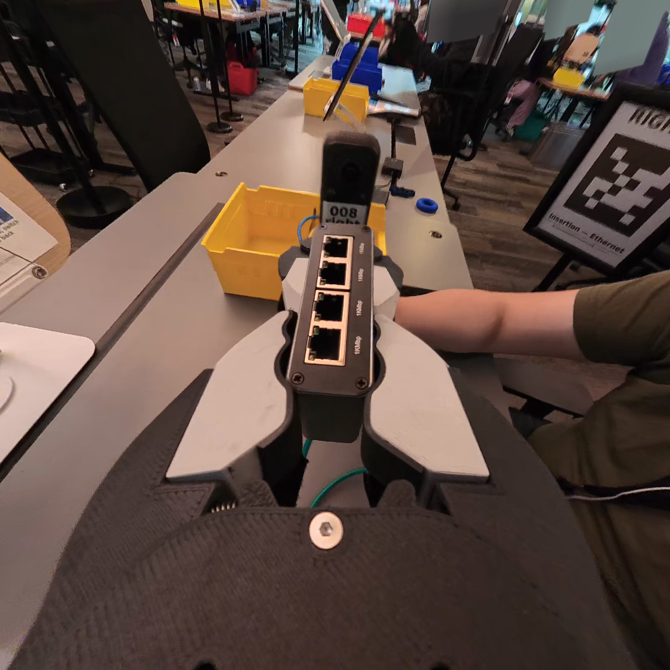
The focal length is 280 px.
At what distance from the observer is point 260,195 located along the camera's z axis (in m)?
0.545

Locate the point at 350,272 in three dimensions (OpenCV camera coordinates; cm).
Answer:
(0.7, -2.7, 12.1)

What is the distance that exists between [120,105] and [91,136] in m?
1.849

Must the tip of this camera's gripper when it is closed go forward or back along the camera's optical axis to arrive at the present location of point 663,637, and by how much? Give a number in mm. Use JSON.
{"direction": "forward", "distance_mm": 118}

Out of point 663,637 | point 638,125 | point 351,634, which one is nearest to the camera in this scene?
point 351,634

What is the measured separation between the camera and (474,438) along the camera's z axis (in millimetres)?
70

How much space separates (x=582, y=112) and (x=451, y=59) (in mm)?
3565

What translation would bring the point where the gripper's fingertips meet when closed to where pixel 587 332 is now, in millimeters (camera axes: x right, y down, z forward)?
(319, 5, 210)

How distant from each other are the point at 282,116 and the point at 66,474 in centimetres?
147.1

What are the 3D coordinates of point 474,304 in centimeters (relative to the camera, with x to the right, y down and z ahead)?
(20.0, -4.3, 40.4)

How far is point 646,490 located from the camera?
0.969 ft

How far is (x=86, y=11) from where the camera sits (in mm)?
654

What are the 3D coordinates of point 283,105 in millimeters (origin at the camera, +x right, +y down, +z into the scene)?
(-249, -1101, 1349)

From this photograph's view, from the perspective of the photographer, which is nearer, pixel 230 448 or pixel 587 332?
pixel 230 448

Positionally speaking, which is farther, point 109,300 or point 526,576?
point 109,300

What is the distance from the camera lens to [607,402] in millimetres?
381

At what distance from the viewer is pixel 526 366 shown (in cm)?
61.9

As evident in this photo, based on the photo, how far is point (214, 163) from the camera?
2.865 ft

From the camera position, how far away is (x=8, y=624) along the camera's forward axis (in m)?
0.224

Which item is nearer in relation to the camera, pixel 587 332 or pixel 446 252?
pixel 587 332

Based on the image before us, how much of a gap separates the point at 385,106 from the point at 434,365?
1.798 meters

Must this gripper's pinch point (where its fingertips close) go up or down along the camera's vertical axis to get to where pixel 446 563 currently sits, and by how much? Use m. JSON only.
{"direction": "down", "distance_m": 0.046}

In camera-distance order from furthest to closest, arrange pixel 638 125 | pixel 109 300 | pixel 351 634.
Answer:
pixel 638 125 → pixel 109 300 → pixel 351 634

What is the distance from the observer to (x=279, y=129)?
3.736ft

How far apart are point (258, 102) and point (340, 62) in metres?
2.677

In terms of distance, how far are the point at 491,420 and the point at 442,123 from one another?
229.0cm

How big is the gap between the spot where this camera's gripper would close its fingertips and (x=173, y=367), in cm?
33.3
